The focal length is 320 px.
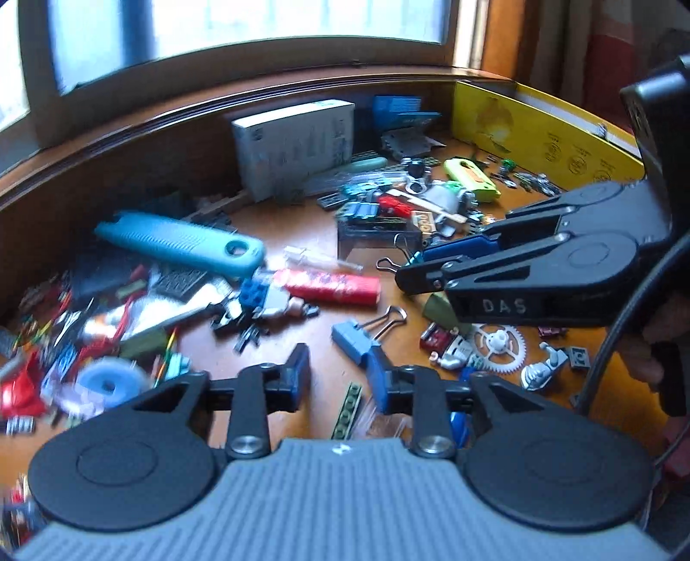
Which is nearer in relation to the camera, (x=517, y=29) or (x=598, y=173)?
(x=598, y=173)

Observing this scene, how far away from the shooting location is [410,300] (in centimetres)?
21.0

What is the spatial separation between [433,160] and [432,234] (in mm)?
169

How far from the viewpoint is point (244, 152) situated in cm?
26.3

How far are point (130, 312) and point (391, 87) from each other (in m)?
0.39

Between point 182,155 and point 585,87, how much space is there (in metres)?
1.16

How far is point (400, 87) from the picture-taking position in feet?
1.22

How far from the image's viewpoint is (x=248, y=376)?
93mm

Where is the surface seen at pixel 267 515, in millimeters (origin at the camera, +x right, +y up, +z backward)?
(-12, -39, -40)

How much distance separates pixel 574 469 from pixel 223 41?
18.42 inches

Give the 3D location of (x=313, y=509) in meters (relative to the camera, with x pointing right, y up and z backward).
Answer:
(-0.005, -0.039, -0.042)

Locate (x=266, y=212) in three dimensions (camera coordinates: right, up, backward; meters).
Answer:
(-0.068, 0.054, -0.278)

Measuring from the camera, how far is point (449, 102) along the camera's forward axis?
444mm

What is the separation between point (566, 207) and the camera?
0.14 metres

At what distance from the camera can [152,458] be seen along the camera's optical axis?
0.158 ft

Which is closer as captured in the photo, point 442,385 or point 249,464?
point 249,464

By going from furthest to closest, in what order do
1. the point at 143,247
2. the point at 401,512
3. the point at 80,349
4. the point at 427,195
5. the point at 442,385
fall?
the point at 427,195 > the point at 143,247 > the point at 80,349 > the point at 442,385 > the point at 401,512

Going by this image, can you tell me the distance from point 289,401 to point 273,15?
0.46 m

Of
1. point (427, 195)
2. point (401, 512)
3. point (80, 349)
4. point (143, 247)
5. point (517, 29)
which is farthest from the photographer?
point (517, 29)

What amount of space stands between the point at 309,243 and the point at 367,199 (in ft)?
0.24

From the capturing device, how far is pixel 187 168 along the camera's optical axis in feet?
0.84

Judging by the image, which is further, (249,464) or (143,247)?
(143,247)

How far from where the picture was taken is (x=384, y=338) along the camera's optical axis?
0.616ft
